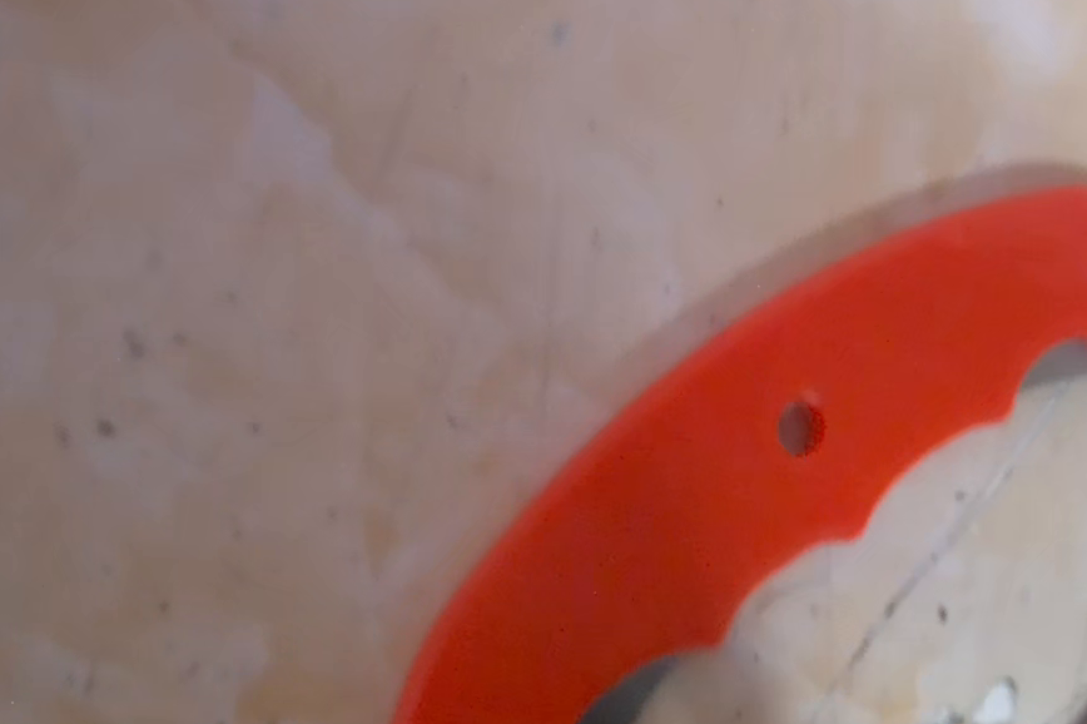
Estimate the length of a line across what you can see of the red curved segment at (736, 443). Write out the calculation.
Real size ≈ 2.8 cm
Opposite edges: (677, 367), (814, 543)
Size in pixels = √((814 - 677)² + (543 - 367)²) = 223 px
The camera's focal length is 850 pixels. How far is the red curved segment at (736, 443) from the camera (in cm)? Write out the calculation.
Distance = focal length × real size / size in pixels = 850 × 2.8 / 223 = 10.7 cm
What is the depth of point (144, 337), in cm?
9.0
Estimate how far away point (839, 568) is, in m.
0.11
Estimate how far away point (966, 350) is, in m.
0.11
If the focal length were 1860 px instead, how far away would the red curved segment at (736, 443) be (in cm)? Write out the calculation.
Distance = focal length × real size / size in pixels = 1860 × 2.8 / 223 = 23.4 cm
